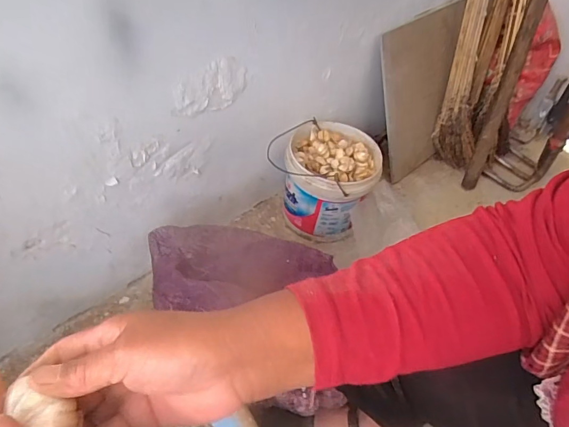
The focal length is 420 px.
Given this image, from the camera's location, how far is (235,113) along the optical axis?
2.656ft

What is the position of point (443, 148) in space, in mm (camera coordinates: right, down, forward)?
(445, -181, 1177)

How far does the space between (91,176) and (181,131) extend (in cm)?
16.6

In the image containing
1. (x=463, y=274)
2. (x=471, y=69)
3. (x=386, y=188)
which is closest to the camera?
(x=463, y=274)

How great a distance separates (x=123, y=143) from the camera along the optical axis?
666 mm

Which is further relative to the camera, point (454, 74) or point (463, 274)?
point (454, 74)

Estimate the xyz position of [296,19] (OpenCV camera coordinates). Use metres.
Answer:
(0.022, -0.348, 0.755)

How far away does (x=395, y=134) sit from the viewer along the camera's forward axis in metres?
1.136

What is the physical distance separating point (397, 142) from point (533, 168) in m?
0.413

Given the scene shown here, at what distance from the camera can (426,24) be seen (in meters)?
1.063

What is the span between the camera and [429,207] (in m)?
1.080

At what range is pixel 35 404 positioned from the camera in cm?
23.3

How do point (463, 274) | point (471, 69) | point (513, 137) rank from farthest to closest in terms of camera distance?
1. point (513, 137)
2. point (471, 69)
3. point (463, 274)

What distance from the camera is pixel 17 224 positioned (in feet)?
2.024

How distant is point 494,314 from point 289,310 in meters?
0.140

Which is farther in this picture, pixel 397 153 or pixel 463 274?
pixel 397 153

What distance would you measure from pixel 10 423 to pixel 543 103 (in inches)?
57.04

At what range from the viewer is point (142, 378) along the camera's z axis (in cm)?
23.5

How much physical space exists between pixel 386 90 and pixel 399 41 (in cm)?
11.5

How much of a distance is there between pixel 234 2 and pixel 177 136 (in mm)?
236

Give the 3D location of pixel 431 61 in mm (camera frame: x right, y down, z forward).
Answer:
(387, -399, 1106)

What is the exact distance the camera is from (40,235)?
0.655 metres

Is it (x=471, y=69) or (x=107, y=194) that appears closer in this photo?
(x=107, y=194)
